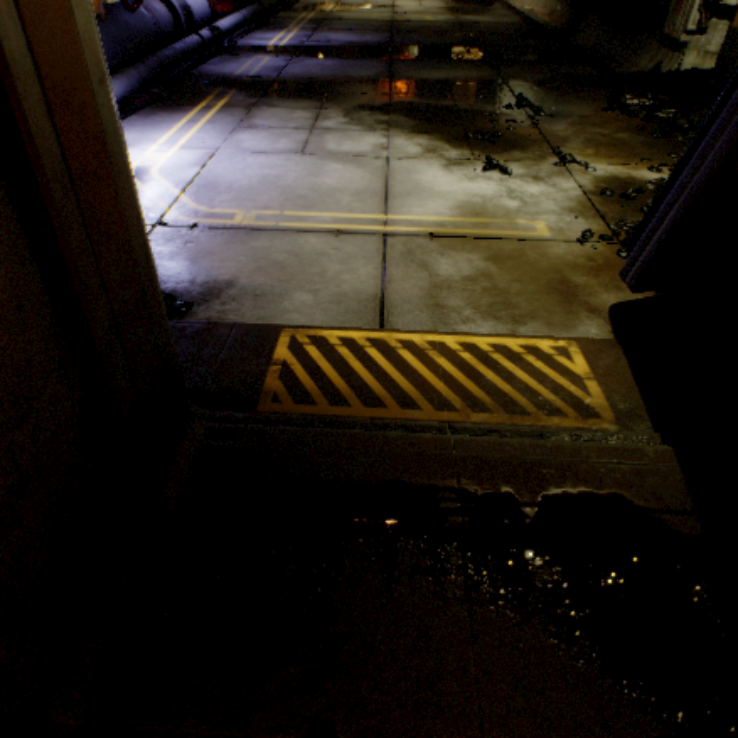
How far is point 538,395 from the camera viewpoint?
7.30 ft

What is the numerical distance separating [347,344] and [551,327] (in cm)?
103

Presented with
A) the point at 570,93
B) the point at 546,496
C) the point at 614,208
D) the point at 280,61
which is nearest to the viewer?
the point at 546,496

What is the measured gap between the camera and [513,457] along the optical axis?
6.12 ft

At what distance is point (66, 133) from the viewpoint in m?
1.06

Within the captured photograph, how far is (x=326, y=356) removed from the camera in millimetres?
2406

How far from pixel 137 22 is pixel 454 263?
242 inches

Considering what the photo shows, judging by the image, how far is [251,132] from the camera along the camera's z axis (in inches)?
197

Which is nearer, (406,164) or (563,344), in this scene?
(563,344)

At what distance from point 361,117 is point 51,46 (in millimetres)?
4968

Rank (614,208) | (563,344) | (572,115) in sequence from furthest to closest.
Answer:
(572,115), (614,208), (563,344)

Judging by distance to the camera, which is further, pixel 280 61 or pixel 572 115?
pixel 280 61

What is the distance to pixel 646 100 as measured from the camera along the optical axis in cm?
605

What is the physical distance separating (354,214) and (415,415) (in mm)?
1990

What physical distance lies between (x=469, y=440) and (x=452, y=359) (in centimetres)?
58

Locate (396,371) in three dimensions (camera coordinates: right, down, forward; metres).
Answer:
(0.12, 0.00, 2.33)

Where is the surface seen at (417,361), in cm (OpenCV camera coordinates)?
(21, -4, 239)

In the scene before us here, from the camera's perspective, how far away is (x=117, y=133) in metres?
1.26

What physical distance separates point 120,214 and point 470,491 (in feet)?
4.25

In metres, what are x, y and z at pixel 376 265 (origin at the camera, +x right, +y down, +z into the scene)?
(0.05, -0.62, 3.12)

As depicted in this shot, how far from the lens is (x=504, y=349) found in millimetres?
2492

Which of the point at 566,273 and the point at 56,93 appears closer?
the point at 56,93

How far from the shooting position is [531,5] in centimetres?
1311
